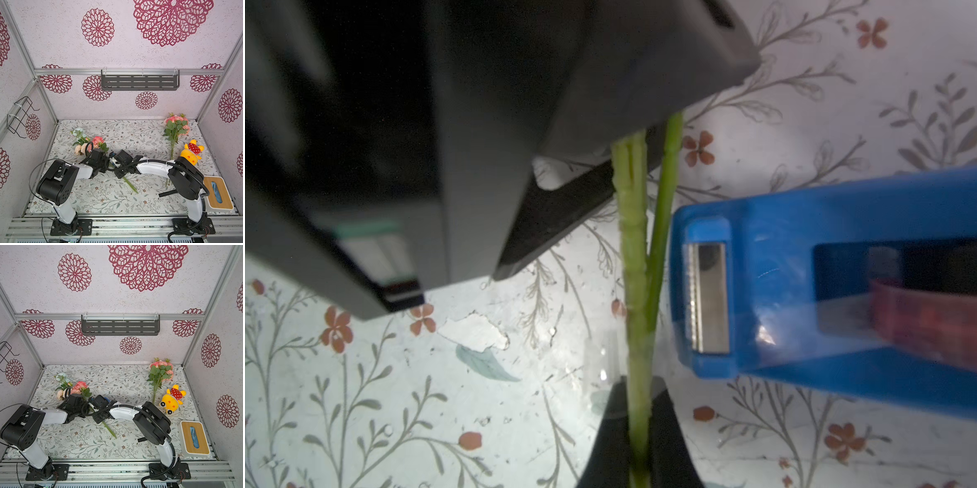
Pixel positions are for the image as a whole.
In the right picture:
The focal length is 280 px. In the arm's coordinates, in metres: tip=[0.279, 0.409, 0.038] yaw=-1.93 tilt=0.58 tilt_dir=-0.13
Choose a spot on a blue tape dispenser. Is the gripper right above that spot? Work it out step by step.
Blue tape dispenser: pixel (805, 234)
Spot straight below the gripper: (647, 376)
Offset right in the picture ≈ 0.048 m
Offset up in the picture ≈ 0.049 m
Picture right, in the arm's axes = (cos(yaw), sin(yaw)) = (cos(-1.93), sin(-1.93)) = (-0.352, -0.936)
Picture up, in the arm's axes = (-sin(yaw), cos(yaw)) = (0.936, -0.352)
Move = offset right * picture right + offset up * picture up = 0.048 * (-0.352, -0.936) + 0.049 * (0.936, -0.352) = (0.029, -0.062) m
Target = tip + move = (0.279, 0.409) + (0.029, -0.062) = (0.308, 0.347) m
Length of the move = sqrt(0.029^2 + (-0.062)^2) = 0.068 m
Lined up (within 0.02 m)? 0.068 >= 0.02, so no
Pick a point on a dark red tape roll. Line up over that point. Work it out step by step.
Dark red tape roll: pixel (955, 325)
Spot straight below the gripper: (647, 376)
Offset right in the picture ≈ 0.067 m
Offset up in the picture ≈ 0.030 m
Picture right, in the arm's axes = (cos(yaw), sin(yaw)) = (cos(-1.93), sin(-1.93)) = (-0.352, -0.936)
Picture up, in the arm's axes = (-sin(yaw), cos(yaw)) = (0.936, -0.352)
Move = offset right * picture right + offset up * picture up = 0.067 * (-0.352, -0.936) + 0.030 * (0.936, -0.352) = (0.004, -0.073) m
Target = tip + move = (0.279, 0.409) + (0.004, -0.073) = (0.283, 0.336) m
Length of the move = sqrt(0.004^2 + (-0.073)^2) = 0.073 m
Lined up before the move (within 0.02 m)? 0.073 >= 0.02, so no
